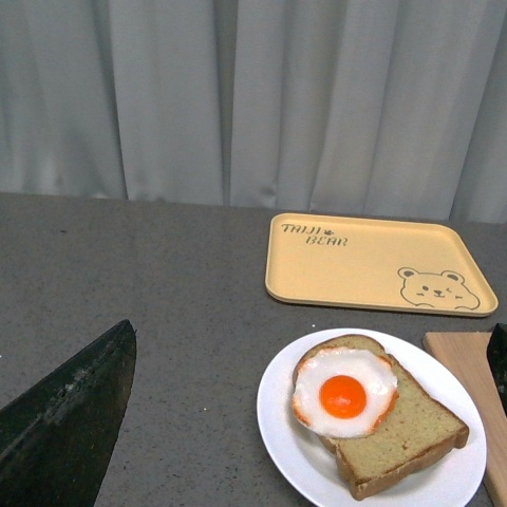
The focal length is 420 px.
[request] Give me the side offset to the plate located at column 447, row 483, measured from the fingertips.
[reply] right by 0.132 metres
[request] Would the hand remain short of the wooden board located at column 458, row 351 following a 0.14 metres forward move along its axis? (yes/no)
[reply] yes
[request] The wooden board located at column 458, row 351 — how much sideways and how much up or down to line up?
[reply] right by 0.203 metres; down by 0.258 metres
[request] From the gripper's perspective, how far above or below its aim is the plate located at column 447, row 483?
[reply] down by 0.256 metres
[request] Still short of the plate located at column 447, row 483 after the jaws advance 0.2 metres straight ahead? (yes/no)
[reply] no
